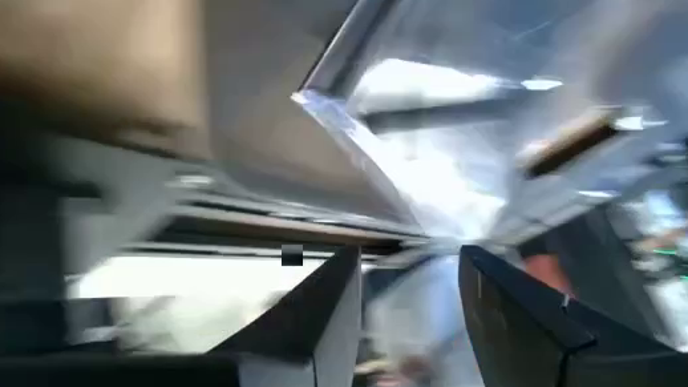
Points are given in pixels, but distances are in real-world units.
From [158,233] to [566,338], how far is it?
24.9 cm

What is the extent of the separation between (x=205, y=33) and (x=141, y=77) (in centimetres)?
3.0

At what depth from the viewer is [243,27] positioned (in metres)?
0.15

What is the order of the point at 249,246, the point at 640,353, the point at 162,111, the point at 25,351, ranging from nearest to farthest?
the point at 640,353 → the point at 25,351 → the point at 162,111 → the point at 249,246

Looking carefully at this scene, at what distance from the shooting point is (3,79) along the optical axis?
145mm

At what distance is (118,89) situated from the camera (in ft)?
0.54

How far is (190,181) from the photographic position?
228mm

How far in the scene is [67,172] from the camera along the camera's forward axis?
171 mm

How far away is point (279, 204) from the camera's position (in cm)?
28.2

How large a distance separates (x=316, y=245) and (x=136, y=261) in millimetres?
139

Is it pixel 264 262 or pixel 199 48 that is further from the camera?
pixel 264 262

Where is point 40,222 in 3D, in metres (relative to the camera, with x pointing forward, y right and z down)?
(0.148, -0.101, 0.010)

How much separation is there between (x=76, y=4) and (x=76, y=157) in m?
0.07

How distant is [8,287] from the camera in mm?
137

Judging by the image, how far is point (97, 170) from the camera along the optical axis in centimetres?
18.3

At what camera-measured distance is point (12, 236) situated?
0.14 metres

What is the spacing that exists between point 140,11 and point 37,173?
0.225 feet

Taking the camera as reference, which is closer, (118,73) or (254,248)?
(118,73)

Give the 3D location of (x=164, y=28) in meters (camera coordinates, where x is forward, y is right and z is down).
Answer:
(0.146, -0.060, -0.055)

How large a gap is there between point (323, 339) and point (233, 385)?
30mm

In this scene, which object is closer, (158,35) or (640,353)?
(640,353)

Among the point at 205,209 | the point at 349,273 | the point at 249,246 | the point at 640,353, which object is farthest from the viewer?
the point at 249,246

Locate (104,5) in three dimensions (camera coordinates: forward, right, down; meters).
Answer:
(0.134, -0.073, -0.057)
